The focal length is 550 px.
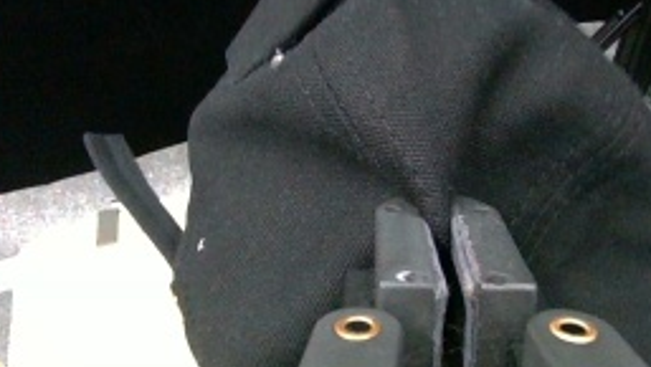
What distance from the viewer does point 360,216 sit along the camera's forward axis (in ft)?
0.35

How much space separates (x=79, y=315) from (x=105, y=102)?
806 mm

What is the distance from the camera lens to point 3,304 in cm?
131.5

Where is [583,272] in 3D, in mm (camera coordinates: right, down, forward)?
(63, 22, 128)

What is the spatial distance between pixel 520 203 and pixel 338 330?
0.216 feet

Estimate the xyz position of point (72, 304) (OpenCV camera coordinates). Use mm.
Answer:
(-222, 108, 505)

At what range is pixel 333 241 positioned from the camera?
4.32 inches

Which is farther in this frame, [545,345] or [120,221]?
[120,221]

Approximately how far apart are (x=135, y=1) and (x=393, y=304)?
3.646ft

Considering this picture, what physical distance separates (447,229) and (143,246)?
0.48 m

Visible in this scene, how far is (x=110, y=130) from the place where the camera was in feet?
4.17

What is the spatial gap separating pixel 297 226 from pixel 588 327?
0.06 m

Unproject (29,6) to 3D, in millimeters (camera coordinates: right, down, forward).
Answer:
(-518, -312, 1024)

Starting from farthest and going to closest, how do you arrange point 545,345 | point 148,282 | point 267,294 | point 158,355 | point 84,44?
1. point 84,44
2. point 148,282
3. point 158,355
4. point 267,294
5. point 545,345

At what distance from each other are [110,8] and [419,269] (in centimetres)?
111.8

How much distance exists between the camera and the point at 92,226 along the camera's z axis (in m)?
0.56

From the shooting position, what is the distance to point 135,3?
3.516 ft

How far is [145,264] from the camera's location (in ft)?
1.72

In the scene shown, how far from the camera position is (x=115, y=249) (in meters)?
0.54

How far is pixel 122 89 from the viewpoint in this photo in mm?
1200

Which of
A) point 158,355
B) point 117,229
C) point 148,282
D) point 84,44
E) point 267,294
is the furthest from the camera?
point 84,44

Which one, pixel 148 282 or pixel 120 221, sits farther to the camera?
pixel 120 221

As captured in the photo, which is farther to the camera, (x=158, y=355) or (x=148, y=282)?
(x=148, y=282)
